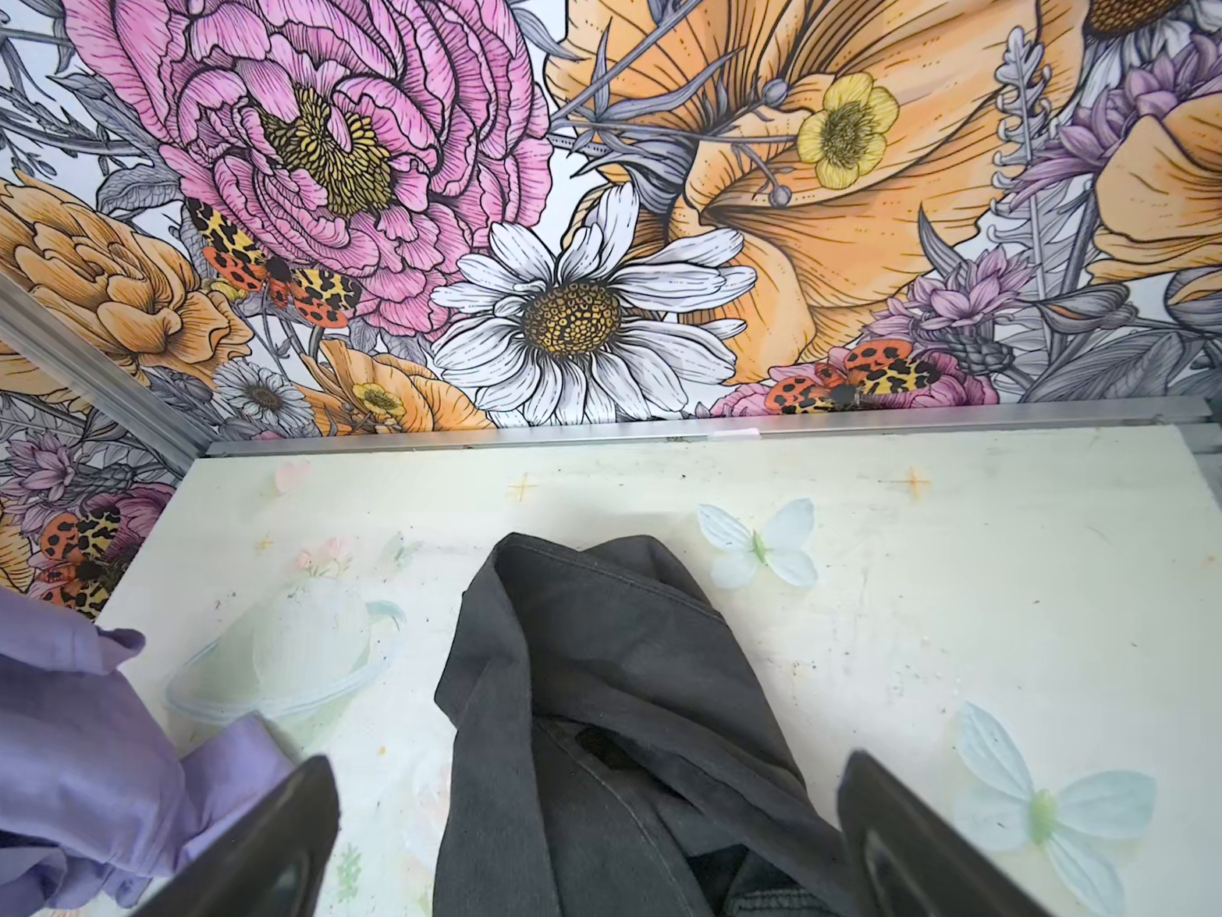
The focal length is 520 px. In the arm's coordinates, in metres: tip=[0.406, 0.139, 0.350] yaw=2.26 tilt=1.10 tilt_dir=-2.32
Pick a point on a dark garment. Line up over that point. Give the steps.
Dark garment: pixel (629, 801)
Spot straight below the gripper: (695, 847)
Error right in the image ≈ -0.035 m
Error up in the image ≈ 0.021 m
Image right, in the arm's axes = (cos(yaw), sin(yaw)) = (cos(2.26), sin(2.26)) = (-0.636, 0.772)
Image up, in the arm's axes = (-sin(yaw), cos(yaw)) = (-0.772, -0.636)
Move = error right × image right + error up × image up = -0.035 × (-0.636, 0.772) + 0.021 × (-0.772, -0.636) = (0.006, -0.040) m
Target = tip + move = (0.406, 0.139) + (0.006, -0.040) = (0.412, 0.099) m
Length of the move = √(0.006² + (-0.040)²) = 0.040 m
Already lined up (within 0.02 m)? 0.040 ≥ 0.02, so no
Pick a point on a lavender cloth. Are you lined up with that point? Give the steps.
Lavender cloth: pixel (31, 798)
Spot straight below the gripper: (695, 847)
Error right in the image ≈ -0.397 m
Error up in the image ≈ 0.026 m
Image right, in the arm's axes = (cos(yaw), sin(yaw)) = (cos(2.26), sin(2.26)) = (-0.636, 0.772)
Image up, in the arm's axes = (-sin(yaw), cos(yaw)) = (-0.772, -0.636)
Move = error right × image right + error up × image up = -0.397 × (-0.636, 0.772) + 0.026 × (-0.772, -0.636) = (0.232, -0.323) m
Target = tip + move = (0.406, 0.139) + (0.232, -0.323) = (0.638, -0.184) m
Length of the move = √(0.232² + (-0.323)²) = 0.398 m
Lined up (within 0.02 m)? 0.398 ≥ 0.02, so no
